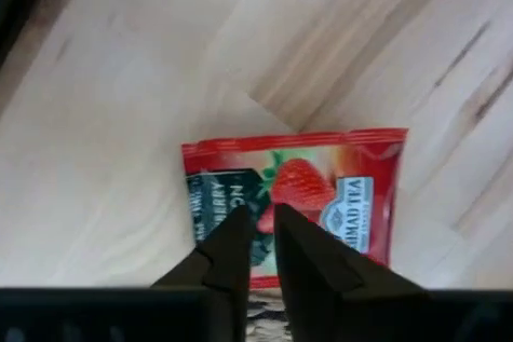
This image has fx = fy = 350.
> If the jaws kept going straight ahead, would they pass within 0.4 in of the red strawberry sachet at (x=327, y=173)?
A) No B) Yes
A) No
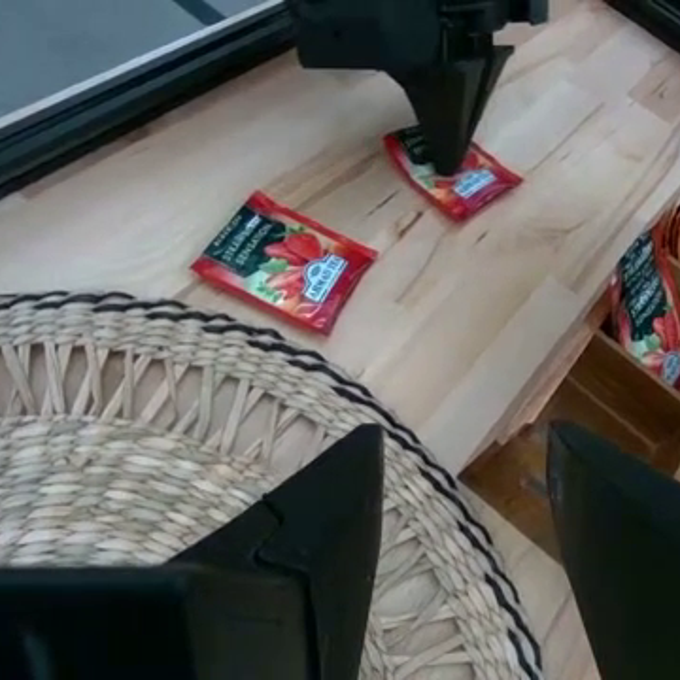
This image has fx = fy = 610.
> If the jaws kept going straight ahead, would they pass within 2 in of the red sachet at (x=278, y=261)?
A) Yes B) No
B) No
